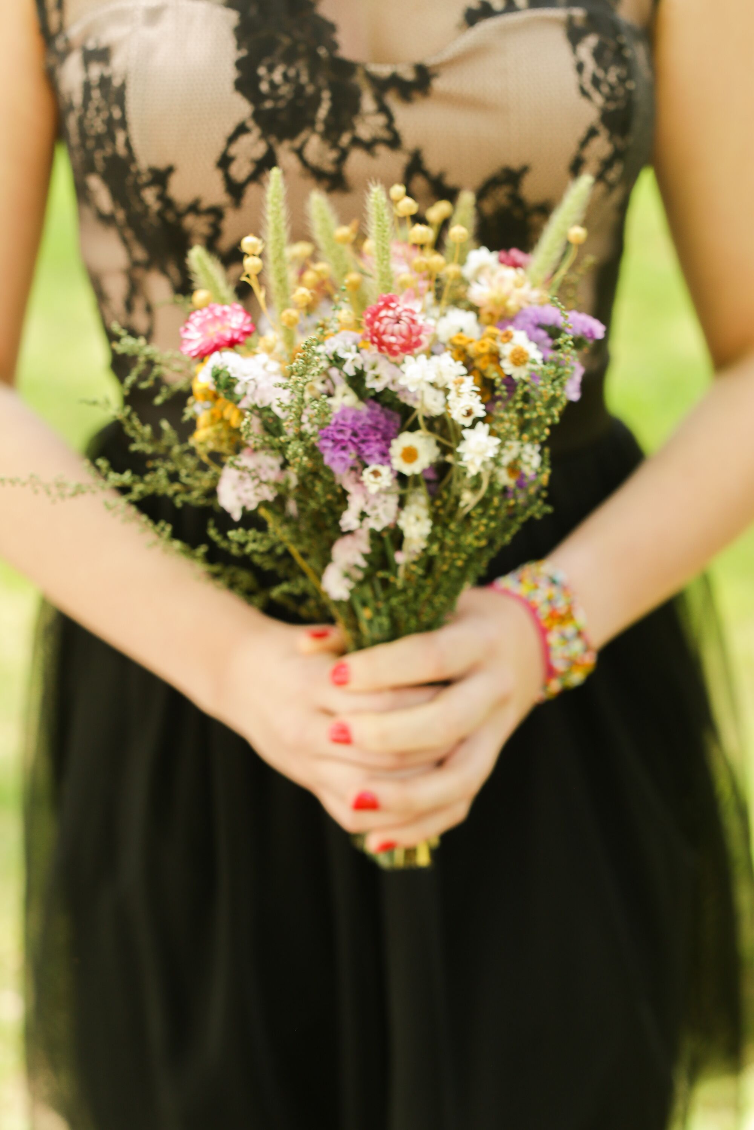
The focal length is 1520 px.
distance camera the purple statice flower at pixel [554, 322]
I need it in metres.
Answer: 0.688 metres.
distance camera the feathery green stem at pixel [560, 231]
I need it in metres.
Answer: 0.716 metres.
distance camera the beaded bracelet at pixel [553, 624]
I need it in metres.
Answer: 0.820 metres.
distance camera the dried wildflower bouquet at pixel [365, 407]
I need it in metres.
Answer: 0.669 metres.
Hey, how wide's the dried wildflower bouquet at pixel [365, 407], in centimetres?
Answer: 24.1 centimetres.
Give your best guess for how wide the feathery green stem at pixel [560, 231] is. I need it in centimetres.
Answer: 1.1 centimetres.
